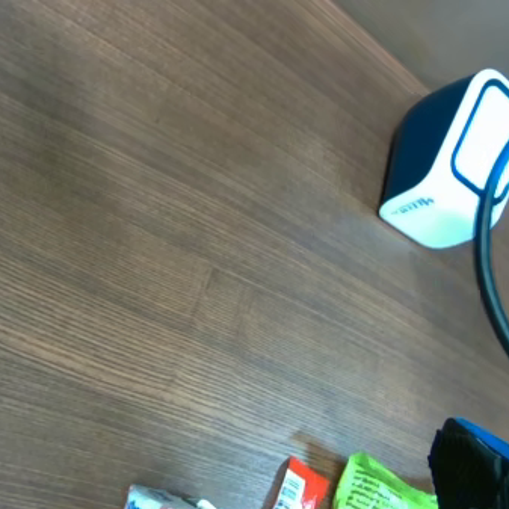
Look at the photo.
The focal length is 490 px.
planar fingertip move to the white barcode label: right: 6.9 cm; down: 20.5 cm
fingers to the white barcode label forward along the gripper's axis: 16.6 cm
